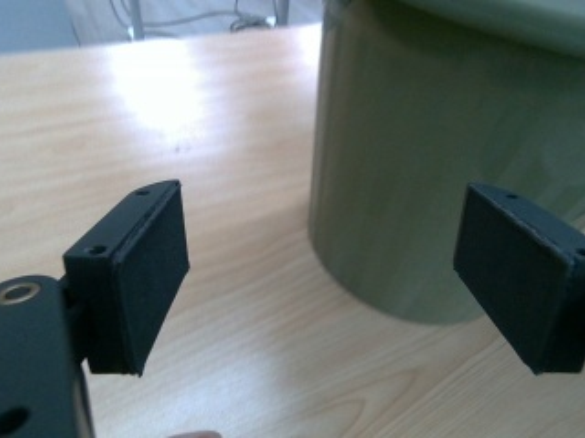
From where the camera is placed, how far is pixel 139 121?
1.266ft

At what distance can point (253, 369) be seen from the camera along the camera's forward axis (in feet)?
0.748

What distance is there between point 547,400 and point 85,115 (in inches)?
17.17

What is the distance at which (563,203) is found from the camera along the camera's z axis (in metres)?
0.171

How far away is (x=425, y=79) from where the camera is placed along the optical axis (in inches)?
5.79

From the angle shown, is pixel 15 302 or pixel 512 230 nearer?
pixel 15 302

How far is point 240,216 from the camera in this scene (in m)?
0.311

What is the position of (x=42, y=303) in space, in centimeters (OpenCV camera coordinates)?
(-4.2, 1.4, 6.7)

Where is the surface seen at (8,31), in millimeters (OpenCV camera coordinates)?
(-1049, -693, 1462)

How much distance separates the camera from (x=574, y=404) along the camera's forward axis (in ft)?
0.765

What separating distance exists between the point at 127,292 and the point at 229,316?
0.597 ft

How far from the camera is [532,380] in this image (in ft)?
0.790

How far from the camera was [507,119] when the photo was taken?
14.2cm

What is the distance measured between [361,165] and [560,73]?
0.304 feet

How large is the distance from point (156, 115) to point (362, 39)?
0.289m

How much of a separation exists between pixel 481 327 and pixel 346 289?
9.4 centimetres

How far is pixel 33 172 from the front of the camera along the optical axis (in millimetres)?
320

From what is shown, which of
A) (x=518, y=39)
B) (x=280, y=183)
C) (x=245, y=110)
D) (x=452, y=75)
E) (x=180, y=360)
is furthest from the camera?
(x=245, y=110)

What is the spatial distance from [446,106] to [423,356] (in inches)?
6.38

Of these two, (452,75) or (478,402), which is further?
(478,402)

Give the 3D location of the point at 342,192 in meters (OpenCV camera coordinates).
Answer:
(0.028, -0.015, 0.223)

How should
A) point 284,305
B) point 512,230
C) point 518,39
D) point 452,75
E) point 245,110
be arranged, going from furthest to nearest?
point 245,110 → point 284,305 → point 452,75 → point 518,39 → point 512,230

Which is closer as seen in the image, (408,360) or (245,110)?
(408,360)
